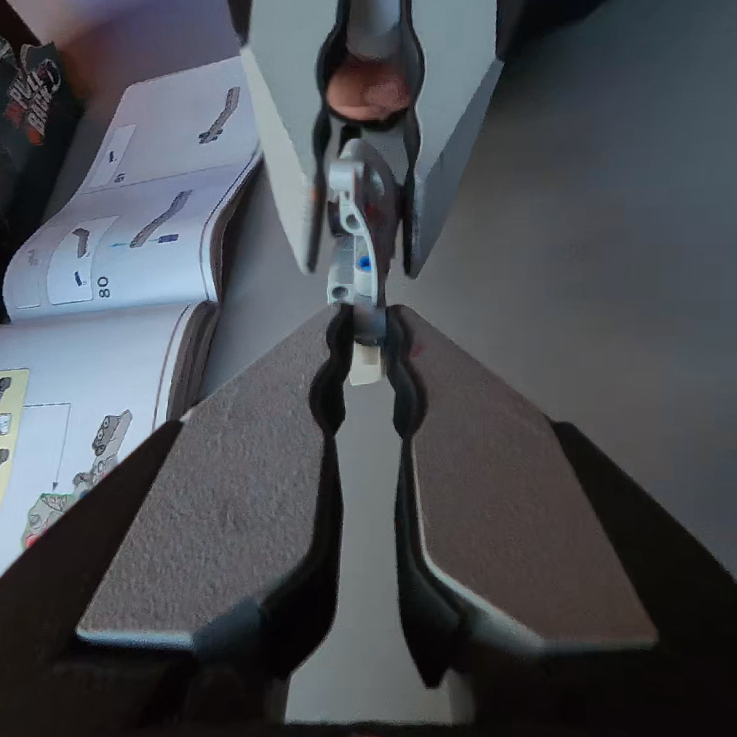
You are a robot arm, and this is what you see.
Which sits in front relative to the camera, the thin grey Lego assembly at (358, 212) or the grey table at (619, 272)? Answer in a sentence.
Answer: Looking at the thin grey Lego assembly at (358, 212) and the grey table at (619, 272), what sits nearer the lens is the thin grey Lego assembly.
What's the camera's distance to the spot at (235, 510)? Answer in a sentence.
Answer: From the viewpoint of this photo, the spot at (235, 510) is 3.1 inches away.
Which is at less depth: the spot at (384, 506) or the open instruction booklet at (97, 272)? Answer in a sentence.
Answer: Depth-wise, of the spot at (384, 506) and the open instruction booklet at (97, 272), the nearer is the spot at (384, 506).
The spot at (269, 364) and the spot at (492, 84): which is further from the camera? Answer in a sentence.
Answer: Between the spot at (269, 364) and the spot at (492, 84), the one lying at greater depth is the spot at (492, 84).
How far away does the spot at (79, 198) sit from the point where this was shot? Answer in a sentence.
Answer: Looking through the camera, the spot at (79, 198) is about 13.4 inches away.
The spot at (435, 511) — depth? Answer in a sentence.
Answer: The picture puts the spot at (435, 511) at a depth of 3.1 inches.
